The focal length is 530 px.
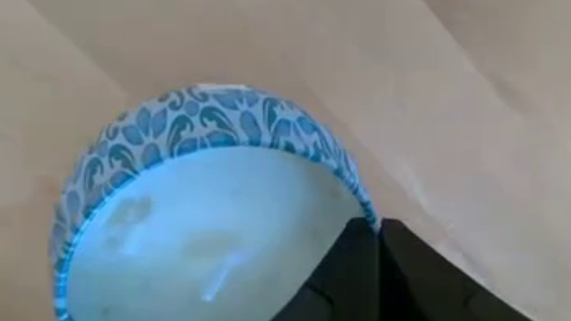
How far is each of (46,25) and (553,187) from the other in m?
0.180

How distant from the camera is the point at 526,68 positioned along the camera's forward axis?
0.164m

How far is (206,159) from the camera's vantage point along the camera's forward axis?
0.358ft

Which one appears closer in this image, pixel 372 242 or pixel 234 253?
pixel 372 242

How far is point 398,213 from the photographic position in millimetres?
189

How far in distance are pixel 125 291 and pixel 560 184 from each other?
0.480 feet

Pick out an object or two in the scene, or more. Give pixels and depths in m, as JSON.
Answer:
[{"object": "small holder", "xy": [205, 221], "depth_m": 0.115}]

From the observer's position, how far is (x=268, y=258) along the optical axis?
0.386 feet

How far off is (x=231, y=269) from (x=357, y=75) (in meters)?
0.082

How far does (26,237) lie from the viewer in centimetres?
21.0

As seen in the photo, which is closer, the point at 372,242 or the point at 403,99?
the point at 372,242

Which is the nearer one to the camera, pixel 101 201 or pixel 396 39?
pixel 101 201

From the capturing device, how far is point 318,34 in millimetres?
168

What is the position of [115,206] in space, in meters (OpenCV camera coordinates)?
(-0.034, 0.009, 0.111)

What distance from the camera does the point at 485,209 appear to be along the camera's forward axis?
0.607 feet

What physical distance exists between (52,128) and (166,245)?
0.320 ft

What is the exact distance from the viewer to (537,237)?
0.187 meters

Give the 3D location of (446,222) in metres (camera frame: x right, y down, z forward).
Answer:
(0.059, 0.023, 0.189)
